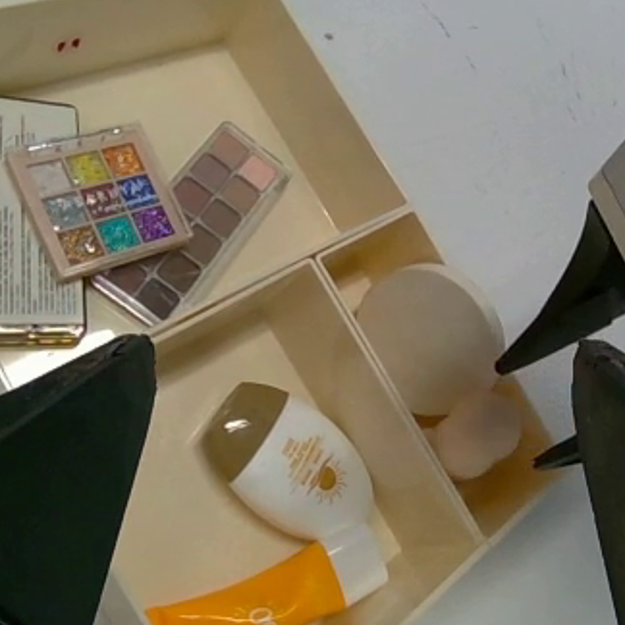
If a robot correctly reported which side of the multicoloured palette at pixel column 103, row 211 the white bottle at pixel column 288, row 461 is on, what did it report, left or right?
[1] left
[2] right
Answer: [2] right
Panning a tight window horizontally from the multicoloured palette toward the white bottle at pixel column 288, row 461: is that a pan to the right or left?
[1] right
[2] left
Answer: [1] right
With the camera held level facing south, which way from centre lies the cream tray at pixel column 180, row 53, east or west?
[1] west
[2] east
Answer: [2] east
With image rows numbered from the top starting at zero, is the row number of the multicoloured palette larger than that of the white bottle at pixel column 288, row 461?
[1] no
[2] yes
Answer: [1] no
